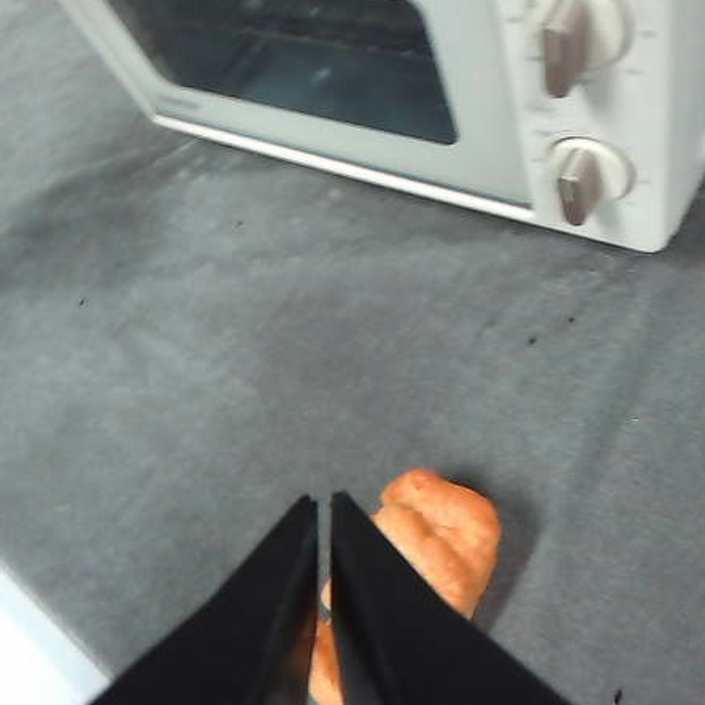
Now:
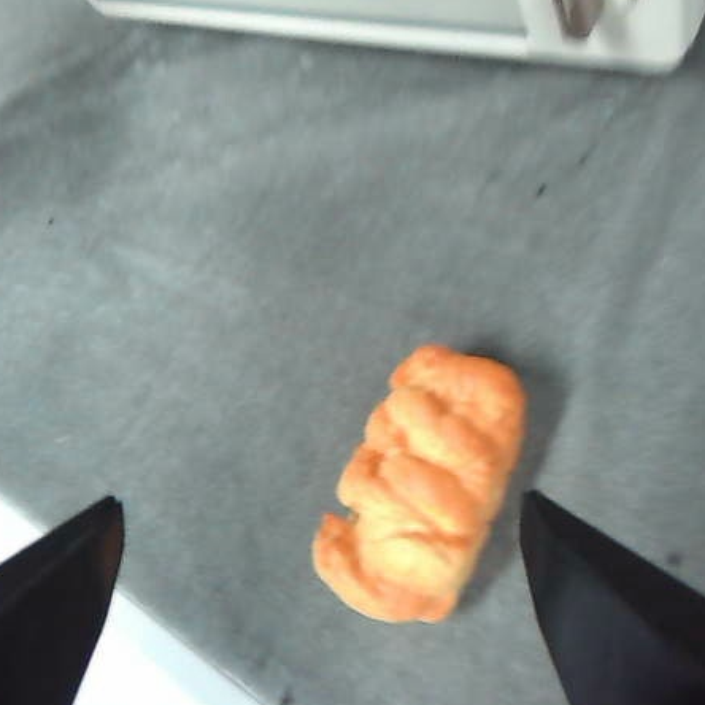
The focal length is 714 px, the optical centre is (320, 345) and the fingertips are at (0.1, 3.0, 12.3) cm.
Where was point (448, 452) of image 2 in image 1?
[428, 571]
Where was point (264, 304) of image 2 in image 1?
[271, 406]
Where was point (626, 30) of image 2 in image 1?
[617, 220]
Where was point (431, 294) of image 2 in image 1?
[424, 420]
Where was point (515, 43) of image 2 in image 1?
[521, 212]
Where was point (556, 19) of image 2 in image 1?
[558, 201]
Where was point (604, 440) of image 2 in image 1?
[567, 578]
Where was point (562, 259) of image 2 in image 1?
[545, 406]
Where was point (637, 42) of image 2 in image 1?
[626, 229]
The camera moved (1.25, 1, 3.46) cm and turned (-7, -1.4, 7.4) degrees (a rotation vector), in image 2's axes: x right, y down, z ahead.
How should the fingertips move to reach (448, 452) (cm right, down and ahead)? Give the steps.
Match in image 1: (428, 571)
Lens distortion: small, but the point shifts too little to triangulate reliably
Depth by eye ~ 26.5 cm
Right of the camera = (x - centre x) * depth / focal length = (448 - 320) * 26.5 / 714 = 4.8 cm
Down from the camera = (y - centre y) * depth / focal length = (452 - 345) * 26.5 / 714 = 4.0 cm
From the fingertips = (right, down, depth) - fingertips = (4.8, 4.0, 26.5) - (0.1, 3.0, 12.3) = (4.7, 1.0, 14.2) cm
Is that point where the fingertips would close? no
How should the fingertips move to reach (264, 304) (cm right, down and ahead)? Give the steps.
Match in image 1: (271, 406)
Lens distortion: small
With the camera's turn undone = (271, 406) rotated by (7, 1.4, -7.4) degrees = (291, 323)
Disparity in x = 291 - 264 = 27 px
Pixels from centre = 291 - 320 = -29 px
Depth = (focal length * move right - pixels from centre * move ahead) / disparity = (714 * 1.25 - (-29) * 3.46) / 27 = (892.5 - (-100.34)) / 27 = 992.84 / 27 = 36.8 cm
Right of the camera = (x - centre x) * depth / focal length = (264 - 320) * 36.8 / 714 = -2.9 cm
Down from the camera = (y - centre y) * depth / focal length = (304 - 345) * 36.8 / 714 = -2.1 cm
From the fingertips = (right, down, depth) - fingertips = (-2.9, -2.1, 36.8) - (0.1, 3.0, 12.3) = (-3.0, -5.1, 24.5) cm
Is that point where the fingertips would close? no
